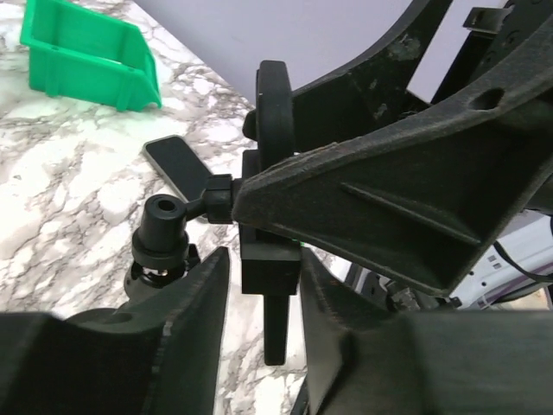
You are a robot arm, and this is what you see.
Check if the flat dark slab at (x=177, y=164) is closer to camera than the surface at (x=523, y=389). nope
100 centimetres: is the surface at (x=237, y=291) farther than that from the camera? nope
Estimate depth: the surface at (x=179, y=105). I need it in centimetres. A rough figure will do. Maybe 60 centimetres.
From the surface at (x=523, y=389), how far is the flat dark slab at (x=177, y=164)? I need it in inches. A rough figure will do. 20 inches or so.
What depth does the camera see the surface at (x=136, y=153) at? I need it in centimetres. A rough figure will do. That's 49 centimetres.
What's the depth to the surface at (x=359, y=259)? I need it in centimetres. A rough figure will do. Maybe 12 centimetres.
